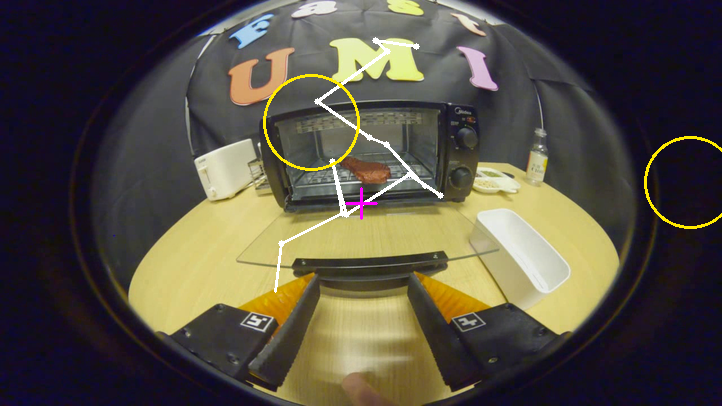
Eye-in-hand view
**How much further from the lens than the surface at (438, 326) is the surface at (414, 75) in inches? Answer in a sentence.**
It's 16.5 inches farther away.

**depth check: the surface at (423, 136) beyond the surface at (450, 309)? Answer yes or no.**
yes

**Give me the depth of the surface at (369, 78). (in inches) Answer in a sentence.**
I'd say 19.8 inches.

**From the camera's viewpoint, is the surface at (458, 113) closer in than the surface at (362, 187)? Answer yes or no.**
yes

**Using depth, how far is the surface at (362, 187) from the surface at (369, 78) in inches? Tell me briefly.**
Estimated: 21.5 inches.

